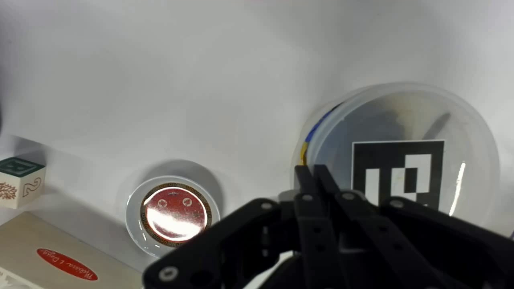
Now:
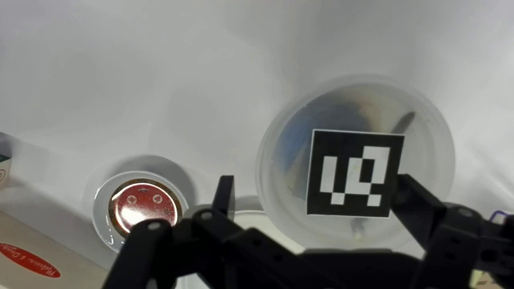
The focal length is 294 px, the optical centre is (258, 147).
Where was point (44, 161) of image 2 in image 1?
[77, 168]
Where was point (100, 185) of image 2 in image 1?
[132, 190]
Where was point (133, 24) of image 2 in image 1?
[160, 30]
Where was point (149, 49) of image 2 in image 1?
[176, 54]
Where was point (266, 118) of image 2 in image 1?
[293, 119]
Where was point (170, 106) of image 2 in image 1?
[197, 111]
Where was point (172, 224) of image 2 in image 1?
[203, 226]
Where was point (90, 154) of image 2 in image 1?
[121, 160]
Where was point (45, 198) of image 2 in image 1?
[79, 204]
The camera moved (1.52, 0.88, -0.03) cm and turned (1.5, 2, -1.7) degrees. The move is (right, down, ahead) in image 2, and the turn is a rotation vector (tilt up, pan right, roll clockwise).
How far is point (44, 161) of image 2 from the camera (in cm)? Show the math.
In image 1: (77, 168)
Lens distortion: small
Corrected for the turn = (77, 168) rotated by (-1.5, -2, 1.7) degrees = (61, 171)
Parallax in x = 61 - 44 = 17 px
Pixels from centre = 61 - 258 = -197 px
Depth = (focal length * move right - pixels from centre * move ahead) / parallax = (294 * 1.52 - (-197) * (-0.03)) / 17 = (446.88 - 5.91) / 17 = 440.97 / 17 = 25.9 cm
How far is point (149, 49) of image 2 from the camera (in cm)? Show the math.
In image 1: (176, 54)
Lens distortion: small
Corrected for the turn = (176, 54) rotated by (-1.5, -2, 1.7) degrees = (168, 59)
Parallax in x = 168 - 149 = 19 px
Pixels from centre = 168 - 258 = -90 px
Depth = (focal length * move right - pixels from centre * move ahead) / parallax = (294 * 1.52 - (-90) * (-0.03)) / 19 = (446.88 - 2.7) / 19 = 444.18 / 19 = 23.4 cm
